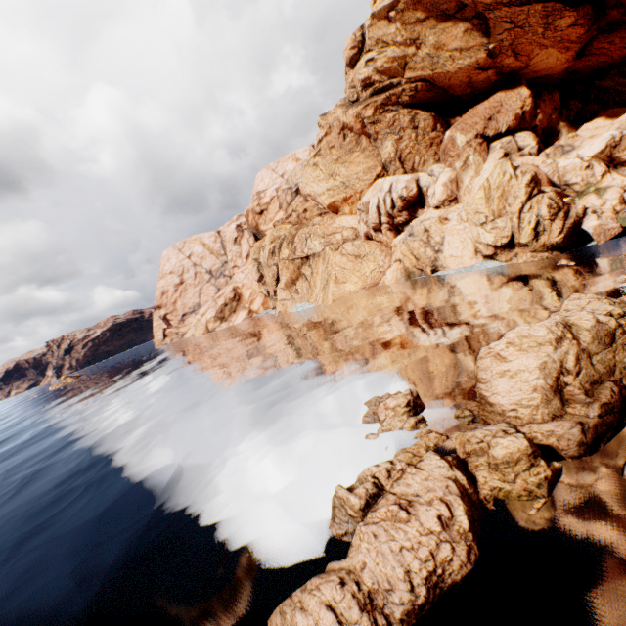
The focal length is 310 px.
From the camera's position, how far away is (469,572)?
19.8 ft

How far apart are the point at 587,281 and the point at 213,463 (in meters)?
21.7

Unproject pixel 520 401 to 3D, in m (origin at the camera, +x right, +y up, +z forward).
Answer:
(5.58, -2.38, 8.41)

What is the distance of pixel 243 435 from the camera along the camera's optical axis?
50.3 feet

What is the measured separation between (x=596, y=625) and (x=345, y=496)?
15.8 ft

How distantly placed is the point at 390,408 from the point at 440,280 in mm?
23807

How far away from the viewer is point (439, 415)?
36.2ft

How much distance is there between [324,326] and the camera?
31.9 m

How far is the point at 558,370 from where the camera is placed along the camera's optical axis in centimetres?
829

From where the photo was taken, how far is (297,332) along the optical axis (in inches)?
1348

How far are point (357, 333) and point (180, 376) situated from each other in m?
22.1

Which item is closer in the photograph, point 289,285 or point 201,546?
point 201,546

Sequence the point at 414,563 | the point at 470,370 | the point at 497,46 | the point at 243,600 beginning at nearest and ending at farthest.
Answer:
the point at 414,563, the point at 243,600, the point at 470,370, the point at 497,46

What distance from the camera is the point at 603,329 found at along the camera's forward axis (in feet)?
28.5

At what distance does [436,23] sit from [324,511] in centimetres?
4576

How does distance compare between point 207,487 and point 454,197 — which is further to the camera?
point 454,197

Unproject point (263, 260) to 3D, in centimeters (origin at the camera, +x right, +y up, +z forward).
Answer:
(-928, 983, 5878)

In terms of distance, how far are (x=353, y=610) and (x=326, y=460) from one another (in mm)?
5408

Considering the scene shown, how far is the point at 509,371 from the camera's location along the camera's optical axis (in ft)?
29.2

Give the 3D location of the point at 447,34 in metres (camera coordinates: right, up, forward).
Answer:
(14.34, 29.67, 33.38)

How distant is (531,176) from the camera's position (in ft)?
79.9

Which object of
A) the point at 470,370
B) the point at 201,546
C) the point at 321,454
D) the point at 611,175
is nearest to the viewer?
the point at 201,546

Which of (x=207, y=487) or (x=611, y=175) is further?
(x=611, y=175)
